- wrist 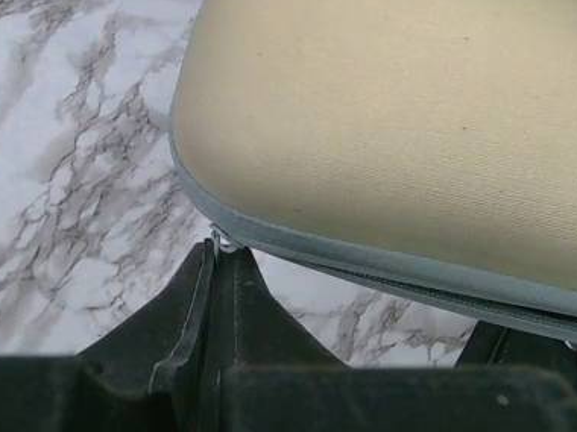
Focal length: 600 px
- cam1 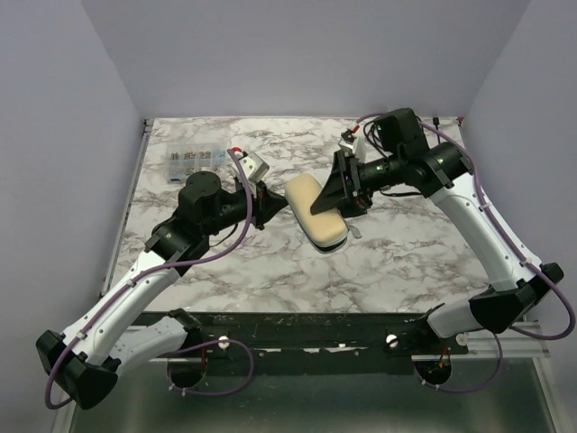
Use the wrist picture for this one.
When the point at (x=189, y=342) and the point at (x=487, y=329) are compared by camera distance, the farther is the point at (x=487, y=329).
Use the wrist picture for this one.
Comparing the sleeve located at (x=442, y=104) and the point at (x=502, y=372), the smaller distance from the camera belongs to the point at (x=502, y=372).
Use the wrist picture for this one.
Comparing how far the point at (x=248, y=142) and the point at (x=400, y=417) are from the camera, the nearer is the point at (x=400, y=417).
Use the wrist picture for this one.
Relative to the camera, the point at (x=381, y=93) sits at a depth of 10.7cm.
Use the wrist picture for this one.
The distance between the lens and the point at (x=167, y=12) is 56.2cm.
